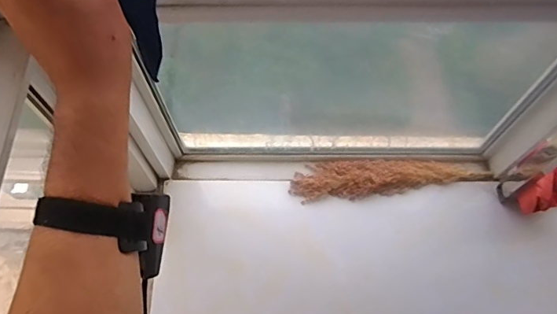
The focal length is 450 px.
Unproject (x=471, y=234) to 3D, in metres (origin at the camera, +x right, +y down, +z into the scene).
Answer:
(0.364, 0.147, 0.845)

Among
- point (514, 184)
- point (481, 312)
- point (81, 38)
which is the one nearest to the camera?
point (81, 38)

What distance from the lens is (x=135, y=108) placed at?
69.9cm

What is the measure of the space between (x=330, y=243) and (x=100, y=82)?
0.592m

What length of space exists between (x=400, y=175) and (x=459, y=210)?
0.422 ft

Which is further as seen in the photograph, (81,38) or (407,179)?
(407,179)

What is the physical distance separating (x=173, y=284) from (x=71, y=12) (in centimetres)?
56.5

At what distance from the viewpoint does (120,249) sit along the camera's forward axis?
0.319 metres

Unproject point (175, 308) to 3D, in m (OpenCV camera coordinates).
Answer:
(-0.177, 0.262, 0.777)

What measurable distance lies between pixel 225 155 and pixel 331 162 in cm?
21.8

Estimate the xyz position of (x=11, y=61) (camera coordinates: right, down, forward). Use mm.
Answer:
(-256, -91, 440)

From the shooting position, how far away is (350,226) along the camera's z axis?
842 mm

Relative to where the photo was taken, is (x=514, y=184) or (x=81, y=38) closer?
(x=81, y=38)

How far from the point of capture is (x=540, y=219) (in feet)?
2.851

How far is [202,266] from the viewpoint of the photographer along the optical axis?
0.817 m

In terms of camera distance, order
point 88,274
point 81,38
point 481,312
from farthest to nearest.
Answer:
1. point 481,312
2. point 81,38
3. point 88,274

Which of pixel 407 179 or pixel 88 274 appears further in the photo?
pixel 407 179

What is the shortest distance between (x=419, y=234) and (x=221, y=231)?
36.6 centimetres

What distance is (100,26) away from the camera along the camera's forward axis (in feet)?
1.103

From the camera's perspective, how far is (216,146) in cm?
91.0

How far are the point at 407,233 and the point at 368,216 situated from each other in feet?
0.249

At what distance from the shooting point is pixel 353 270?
81.7 cm

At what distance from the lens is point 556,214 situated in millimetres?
872
